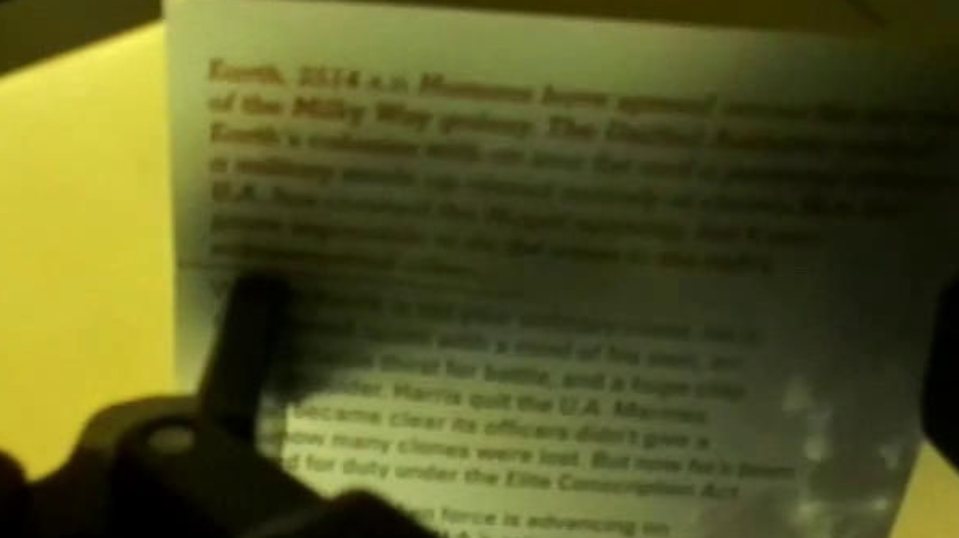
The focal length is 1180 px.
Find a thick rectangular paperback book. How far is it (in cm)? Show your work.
Position in the image: (608, 176)
Edges: (176, 244), (935, 297)
Size in the image = √((935 − 176)² + (297 − 244)²) = 761 px
Physical size ≈ 9.9 cm
Distance = focal length × physical size ÷ size in the image = 1180 × 9.9 ÷ 761 = 15.4 cm
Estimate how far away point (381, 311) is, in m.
0.158
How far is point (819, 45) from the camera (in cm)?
13.6
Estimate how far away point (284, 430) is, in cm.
16.8
